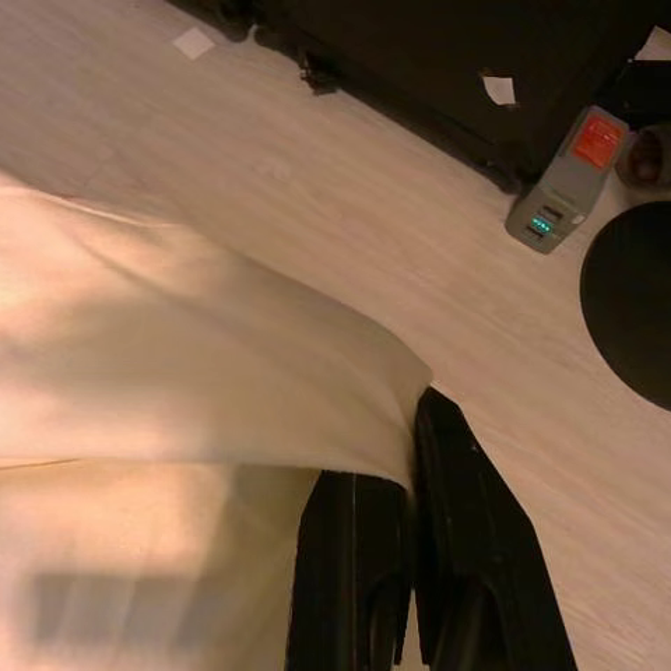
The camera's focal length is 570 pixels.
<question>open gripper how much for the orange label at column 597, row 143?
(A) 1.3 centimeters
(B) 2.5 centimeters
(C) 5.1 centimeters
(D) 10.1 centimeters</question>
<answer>(C)</answer>
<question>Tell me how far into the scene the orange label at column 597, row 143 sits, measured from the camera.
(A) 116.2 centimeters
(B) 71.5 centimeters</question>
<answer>(B)</answer>
